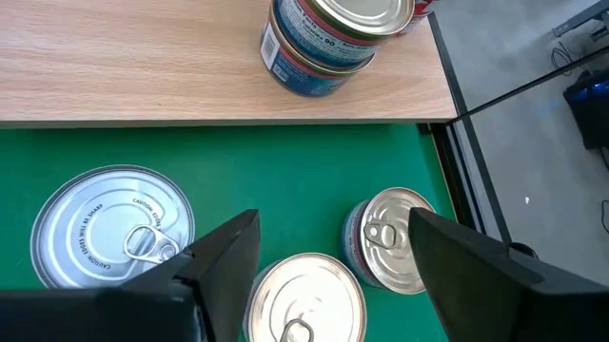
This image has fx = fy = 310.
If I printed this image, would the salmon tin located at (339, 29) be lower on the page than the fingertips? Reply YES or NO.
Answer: NO.
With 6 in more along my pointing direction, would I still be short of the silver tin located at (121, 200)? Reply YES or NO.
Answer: NO.
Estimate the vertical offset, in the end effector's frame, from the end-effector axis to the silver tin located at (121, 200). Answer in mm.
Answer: Move the gripper 31 mm down.
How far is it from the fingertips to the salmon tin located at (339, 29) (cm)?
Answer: I'd put it at 12.9 cm.
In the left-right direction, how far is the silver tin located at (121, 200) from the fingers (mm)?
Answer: 127 mm to the left, approximately.
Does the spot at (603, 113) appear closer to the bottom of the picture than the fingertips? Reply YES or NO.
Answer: NO.
